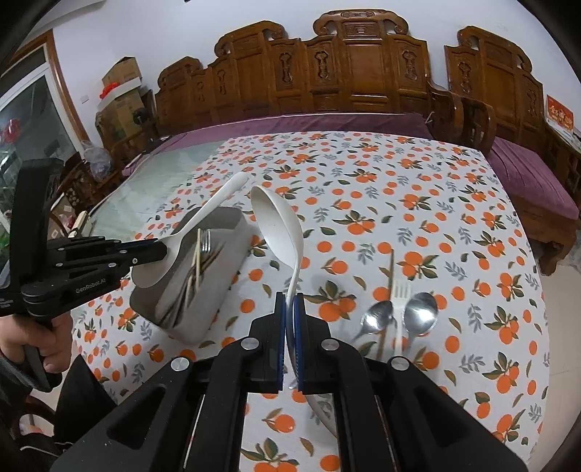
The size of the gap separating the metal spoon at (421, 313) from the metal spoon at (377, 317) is 0.013 metres.
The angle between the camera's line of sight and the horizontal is 45°.
